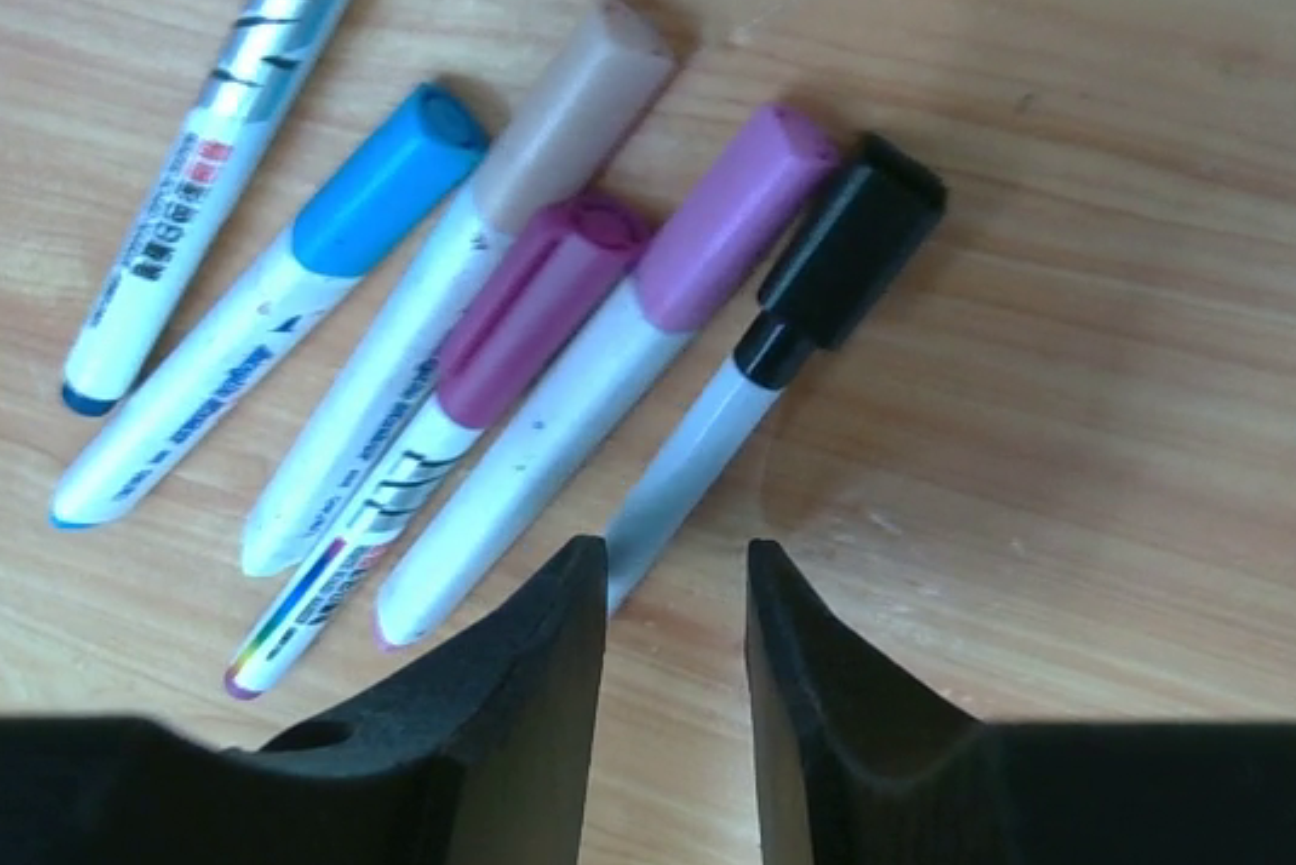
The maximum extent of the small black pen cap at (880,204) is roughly 34 mm.
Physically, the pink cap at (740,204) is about 32 mm in length.
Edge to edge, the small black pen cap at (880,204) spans 12 mm.
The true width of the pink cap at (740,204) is 12 mm.
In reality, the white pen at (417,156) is 12 mm wide.
